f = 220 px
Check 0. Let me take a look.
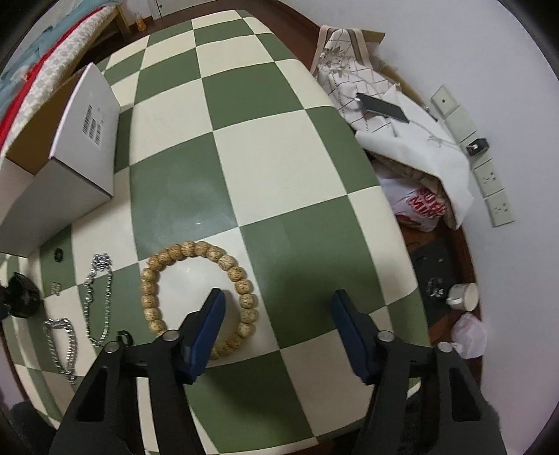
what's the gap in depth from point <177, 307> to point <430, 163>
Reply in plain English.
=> 23.5 centimetres behind.
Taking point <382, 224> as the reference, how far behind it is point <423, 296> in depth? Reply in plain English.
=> That's about 40.3 centimetres.
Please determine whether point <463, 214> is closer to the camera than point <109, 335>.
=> Nope.
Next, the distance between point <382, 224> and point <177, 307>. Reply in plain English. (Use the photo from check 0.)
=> 14.5 centimetres or so.
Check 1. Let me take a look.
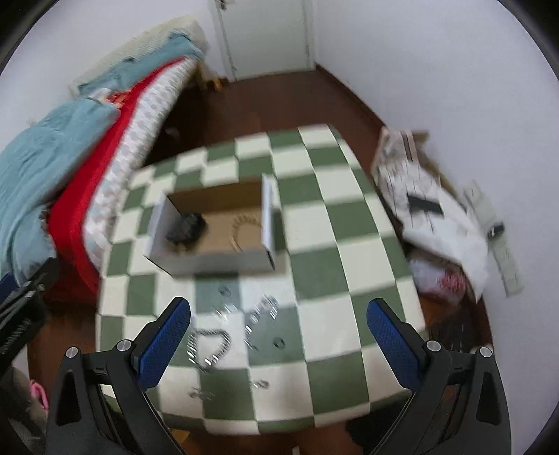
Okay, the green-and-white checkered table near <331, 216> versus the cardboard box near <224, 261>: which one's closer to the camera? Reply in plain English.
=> Should be the cardboard box.
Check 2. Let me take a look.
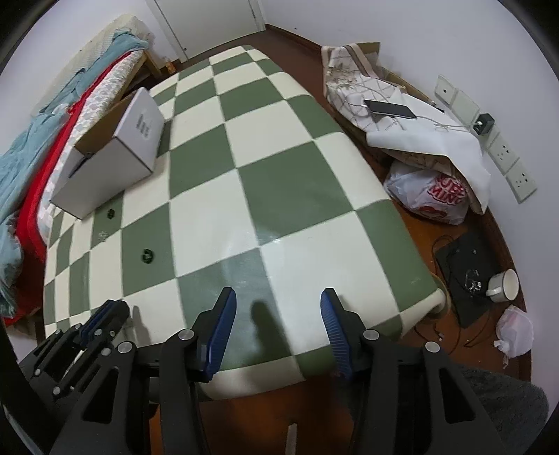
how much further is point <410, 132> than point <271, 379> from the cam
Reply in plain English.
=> 27.8 centimetres behind.
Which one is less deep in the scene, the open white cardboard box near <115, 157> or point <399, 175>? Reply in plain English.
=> The open white cardboard box near <115, 157>, by the look of it.
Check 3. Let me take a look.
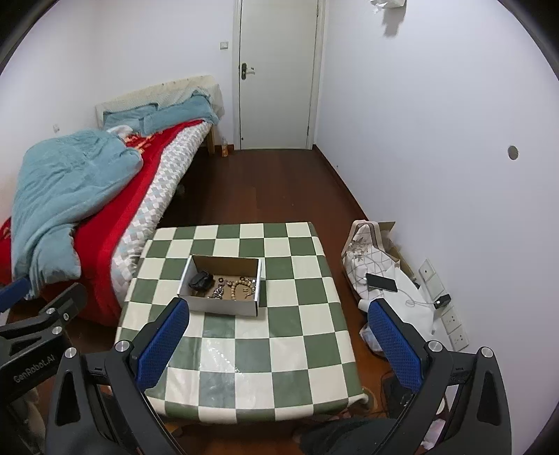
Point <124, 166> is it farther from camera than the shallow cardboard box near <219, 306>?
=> Yep.
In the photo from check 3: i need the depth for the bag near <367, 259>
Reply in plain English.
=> It's about 93.5 centimetres away.
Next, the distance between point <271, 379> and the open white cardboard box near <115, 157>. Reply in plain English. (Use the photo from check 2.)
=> I get 25.4 centimetres.
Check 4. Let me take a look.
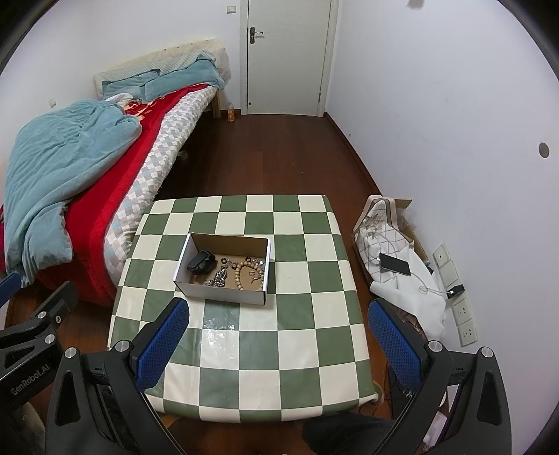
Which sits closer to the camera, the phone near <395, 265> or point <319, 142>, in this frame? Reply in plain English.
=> Pretty sure it's the phone near <395, 265>.
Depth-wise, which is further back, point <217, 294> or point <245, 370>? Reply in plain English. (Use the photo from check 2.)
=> My answer is point <217, 294>.
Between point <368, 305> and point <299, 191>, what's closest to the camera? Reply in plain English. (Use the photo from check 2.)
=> Point <368, 305> is in front.
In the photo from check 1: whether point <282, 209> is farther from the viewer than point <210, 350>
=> Yep.
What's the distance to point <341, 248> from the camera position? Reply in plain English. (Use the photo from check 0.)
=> Its depth is about 13.1 centimetres.
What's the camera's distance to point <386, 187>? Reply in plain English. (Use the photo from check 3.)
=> Depth: 111.8 centimetres.
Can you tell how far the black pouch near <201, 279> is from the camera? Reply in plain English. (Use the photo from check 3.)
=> The camera is 48.1 centimetres from the black pouch near <201, 279>.
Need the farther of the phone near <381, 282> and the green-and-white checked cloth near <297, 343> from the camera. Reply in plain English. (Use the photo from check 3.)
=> It's the phone.
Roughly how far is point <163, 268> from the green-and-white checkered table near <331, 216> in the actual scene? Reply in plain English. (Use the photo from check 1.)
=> The distance is about 28.0 centimetres.
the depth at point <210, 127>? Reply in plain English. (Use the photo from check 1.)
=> Roughly 131.8 centimetres from the viewpoint.
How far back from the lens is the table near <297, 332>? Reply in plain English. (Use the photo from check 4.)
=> Close to 39.3 centimetres.
